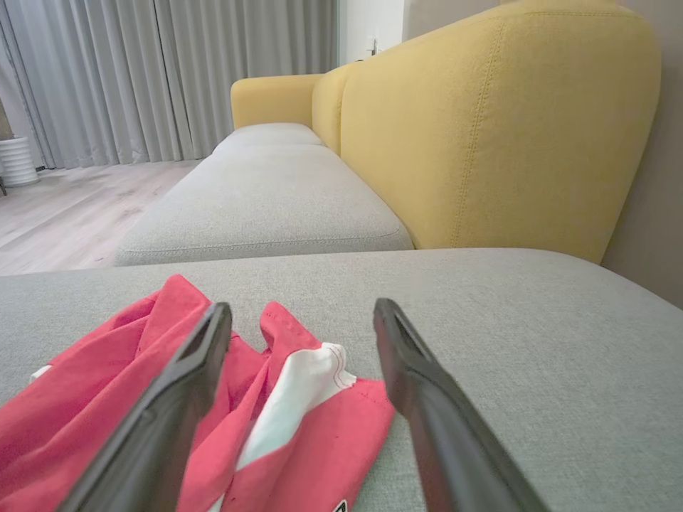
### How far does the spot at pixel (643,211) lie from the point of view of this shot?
616mm

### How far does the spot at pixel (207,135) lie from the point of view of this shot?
3444mm

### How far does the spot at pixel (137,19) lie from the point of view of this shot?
2966mm

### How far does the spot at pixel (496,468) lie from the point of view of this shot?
59mm

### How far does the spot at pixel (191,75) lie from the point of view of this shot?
3225mm

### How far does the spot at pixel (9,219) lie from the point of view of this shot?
1823mm

